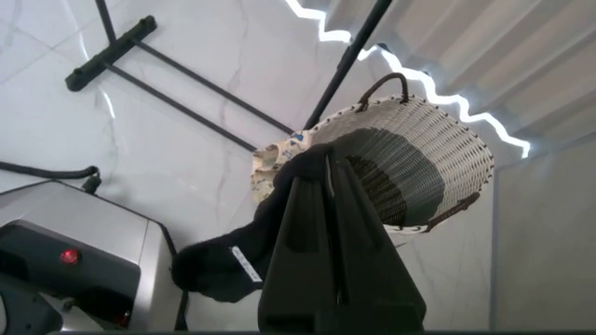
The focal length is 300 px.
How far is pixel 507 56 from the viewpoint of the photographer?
44.37 inches

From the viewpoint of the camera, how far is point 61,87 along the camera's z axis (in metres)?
0.942

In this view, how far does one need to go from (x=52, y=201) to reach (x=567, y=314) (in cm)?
136.3

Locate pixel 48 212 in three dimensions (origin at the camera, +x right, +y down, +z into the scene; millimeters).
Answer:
(-479, 84, 572)

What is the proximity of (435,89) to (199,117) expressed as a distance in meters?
1.045

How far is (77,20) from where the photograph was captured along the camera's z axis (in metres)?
1.047

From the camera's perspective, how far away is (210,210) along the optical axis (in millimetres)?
935

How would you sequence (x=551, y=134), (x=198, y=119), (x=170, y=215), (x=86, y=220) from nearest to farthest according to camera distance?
(x=86, y=220)
(x=170, y=215)
(x=198, y=119)
(x=551, y=134)

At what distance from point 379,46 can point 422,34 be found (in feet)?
0.616

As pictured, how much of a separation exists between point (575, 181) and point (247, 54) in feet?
4.319

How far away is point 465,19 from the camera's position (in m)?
1.120

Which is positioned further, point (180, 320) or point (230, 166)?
point (230, 166)

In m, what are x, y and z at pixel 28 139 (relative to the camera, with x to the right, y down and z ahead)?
(-0.779, -0.087, 0.858)

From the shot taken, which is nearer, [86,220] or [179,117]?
[86,220]

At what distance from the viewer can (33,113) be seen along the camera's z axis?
888mm

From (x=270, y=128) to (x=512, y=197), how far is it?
105.2cm

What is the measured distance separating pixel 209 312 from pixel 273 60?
0.953 metres

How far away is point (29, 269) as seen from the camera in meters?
0.534

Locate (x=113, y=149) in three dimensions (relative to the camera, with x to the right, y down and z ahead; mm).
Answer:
(-566, -61, 919)

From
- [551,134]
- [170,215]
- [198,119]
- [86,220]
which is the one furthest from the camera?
[551,134]

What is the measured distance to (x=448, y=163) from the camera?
33.50 inches

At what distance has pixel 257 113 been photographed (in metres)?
1.115
